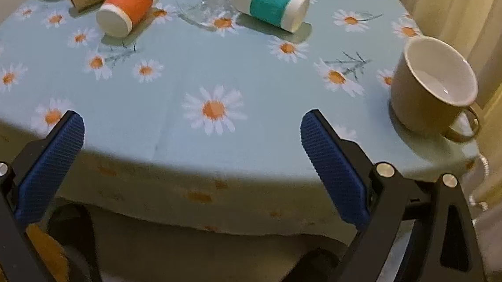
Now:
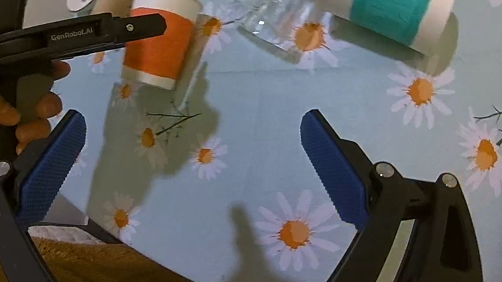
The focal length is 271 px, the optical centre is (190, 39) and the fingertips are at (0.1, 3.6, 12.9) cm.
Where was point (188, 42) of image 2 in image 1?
[144, 13]
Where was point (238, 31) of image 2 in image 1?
[178, 16]
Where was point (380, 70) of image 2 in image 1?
[263, 38]
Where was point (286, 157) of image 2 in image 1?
[206, 70]
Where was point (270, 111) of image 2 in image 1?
[196, 49]
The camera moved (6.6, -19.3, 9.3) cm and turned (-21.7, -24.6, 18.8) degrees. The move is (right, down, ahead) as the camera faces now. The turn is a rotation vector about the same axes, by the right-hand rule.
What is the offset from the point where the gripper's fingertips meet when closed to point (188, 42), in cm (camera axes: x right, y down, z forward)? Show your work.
In image 1: (144, 13)
Lens distortion: small
Without the rotation = (144, 13) rotated by (21.7, 24.6, -18.8) degrees = (237, -102)
Parallax in y = -102 − 42 = -144 px
Pixels from centre = -102 − 39 = -141 px
Depth = (focal length × move down − pixels from centre × move ahead) / parallax = (271 × (-19.3) − (-141) × 9.3) / (-144) = (-5230.3 − (-1311.3)) / (-144) = -3919 / (-144) = 27.2 cm
Right of the camera = (x − centre x) × depth / focal length = (188 − 190) × 27.2 / 271 = -0.2 cm
Down from the camera = (y − centre y) × depth / focal length = (42 − 39) × 27.2 / 271 = 0.3 cm
From the fingertips = (right, down, depth) − fingertips = (-0.2, 0.3, 27.2) − (0.1, 3.6, 12.9) = (-0.3, -3.3, 14.3) cm
If I closed now, would that point be between the fingertips? no
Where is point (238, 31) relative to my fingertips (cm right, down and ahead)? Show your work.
In image 1: (178, 16)
Lens distortion: small
Without the rotation = (178, 16) rotated by (21.7, 24.6, -18.8) degrees = (277, -118)
Parallax in y = -118 − 31 = -149 px
Pixels from centre = -118 − 39 = -157 px
Depth = (focal length × move down − pixels from centre × move ahead) / parallax = (271 × (-19.3) − (-157) × 9.3) / (-149) = (-5230.3 − (-1460.1)) / (-149) = -3770.2 / (-149) = 25.3 cm
Right of the camera = (x − centre x) × depth / focal length = (238 − 190) × 25.3 / 271 = 4.5 cm
Down from the camera = (y − centre y) × depth / focal length = (31 − 39) × 25.3 / 271 = -0.7 cm
From the fingertips = (right, down, depth) − fingertips = (4.5, -0.7, 25.3) − (0.1, 3.6, 12.9) = (4.4, -4.3, 12.4) cm
If I closed now, would that point be between the fingertips? no
